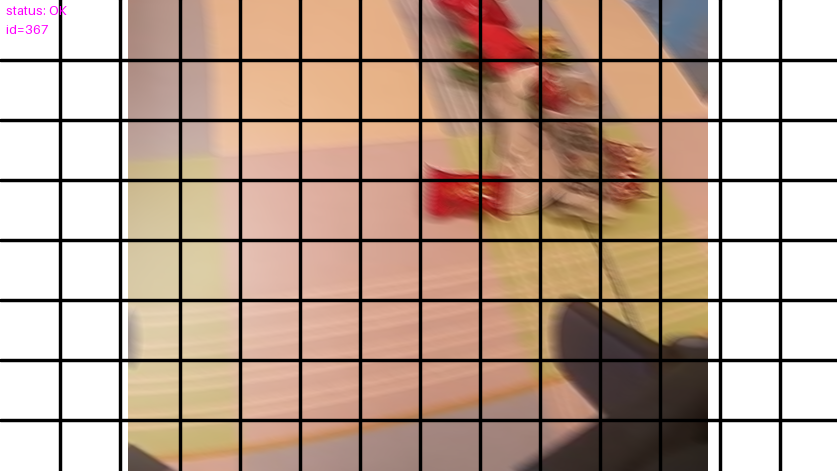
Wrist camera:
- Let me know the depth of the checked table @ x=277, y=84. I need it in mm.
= 407
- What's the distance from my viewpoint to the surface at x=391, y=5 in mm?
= 485
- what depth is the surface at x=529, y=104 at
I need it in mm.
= 411
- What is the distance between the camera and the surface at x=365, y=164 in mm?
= 385
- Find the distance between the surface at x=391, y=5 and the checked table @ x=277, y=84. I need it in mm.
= 134
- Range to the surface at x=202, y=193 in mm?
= 344
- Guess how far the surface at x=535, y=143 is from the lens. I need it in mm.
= 391
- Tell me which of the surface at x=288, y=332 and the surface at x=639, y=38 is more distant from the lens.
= surface at x=639, y=38
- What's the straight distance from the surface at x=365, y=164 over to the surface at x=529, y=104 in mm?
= 115
